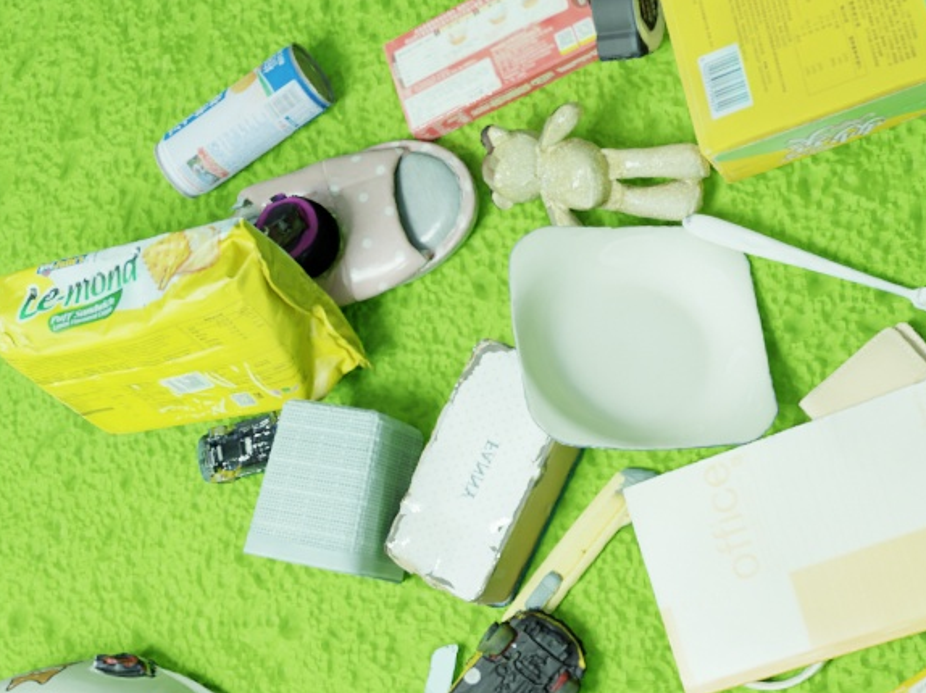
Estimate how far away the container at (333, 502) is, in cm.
102.3
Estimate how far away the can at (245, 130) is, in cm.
110.1
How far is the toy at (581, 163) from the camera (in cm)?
99.1
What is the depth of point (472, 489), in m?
0.964
